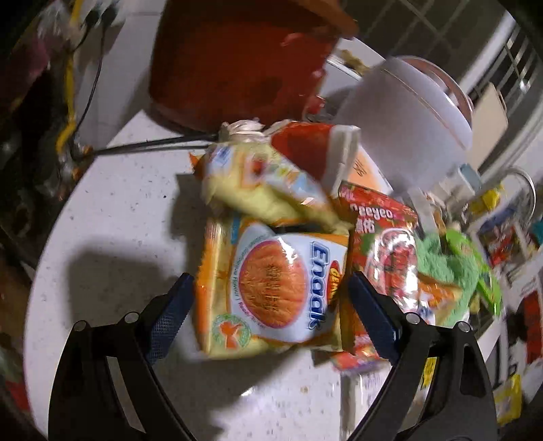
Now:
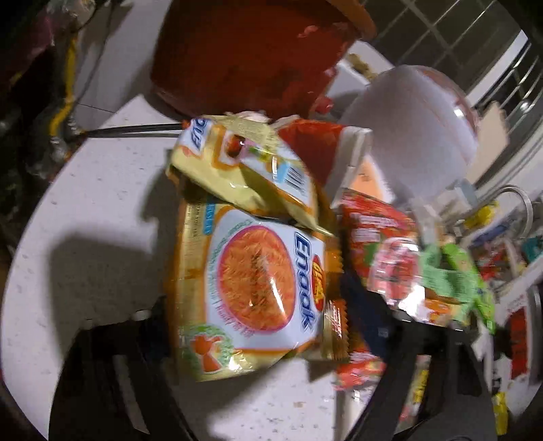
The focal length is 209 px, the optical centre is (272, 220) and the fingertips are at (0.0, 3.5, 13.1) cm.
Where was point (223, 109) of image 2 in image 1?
[220, 120]
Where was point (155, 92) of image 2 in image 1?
[154, 107]
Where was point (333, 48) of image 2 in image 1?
[317, 51]
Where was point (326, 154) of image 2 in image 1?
[318, 154]
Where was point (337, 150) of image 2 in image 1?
[328, 150]
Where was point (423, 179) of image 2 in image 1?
[420, 169]
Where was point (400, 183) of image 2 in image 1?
[397, 174]
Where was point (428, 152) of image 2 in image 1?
[423, 142]
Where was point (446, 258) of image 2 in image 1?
[448, 245]
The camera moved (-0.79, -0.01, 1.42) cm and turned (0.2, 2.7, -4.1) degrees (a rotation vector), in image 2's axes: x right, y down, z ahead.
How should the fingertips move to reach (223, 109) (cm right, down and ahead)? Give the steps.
Same point in image 1: (220, 120)
Lens distortion: too large to triangulate
Depth by eye: about 17.8 cm
Right of the camera: about -4.8 cm
Down from the camera: about -10.7 cm
From the fingertips = (right, down, depth) - fingertips = (-4.8, -10.7, 17.8) - (0.0, 3.5, 13.1) = (-4.8, -14.2, 4.7) cm
Between the fingers? no
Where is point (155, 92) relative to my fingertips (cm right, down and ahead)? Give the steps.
Same point in image 1: (154, 107)
Lens distortion: too large to triangulate
Depth by eye: about 18.3 cm
Right of the camera: about -13.8 cm
Down from the camera: about -15.1 cm
From the fingertips = (right, down, depth) - fingertips = (-13.8, -15.1, 18.3) - (0.0, 3.5, 13.1) = (-13.8, -18.6, 5.2) cm
Between the fingers? no
